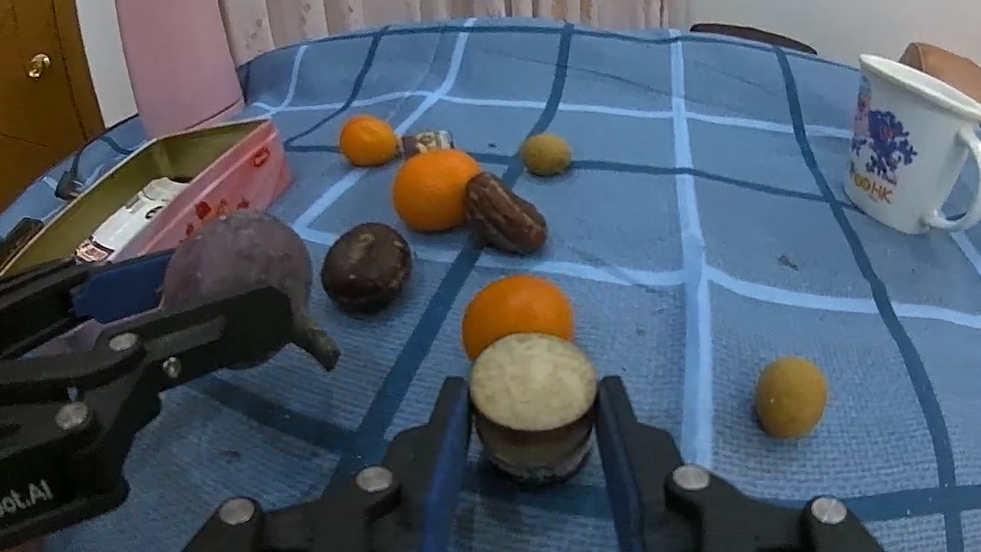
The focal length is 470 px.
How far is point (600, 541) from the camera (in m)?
0.113
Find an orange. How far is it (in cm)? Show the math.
Position in the image: (516, 316)
Opposite edges: (462, 323), (569, 301)
Apparent size = √((569 - 462)² + (323 - 301)²) = 109 px
Real size ≈ 3.7 cm
Distance from the camera = focal length · real size / apparent size = 470 · 3.7 / 109 = 16.0 cm
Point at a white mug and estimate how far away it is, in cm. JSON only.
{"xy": [912, 145], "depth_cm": 19.7}
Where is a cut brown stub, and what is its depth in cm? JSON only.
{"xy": [533, 406], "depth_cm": 11.1}
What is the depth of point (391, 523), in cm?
7.0
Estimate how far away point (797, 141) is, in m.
0.317
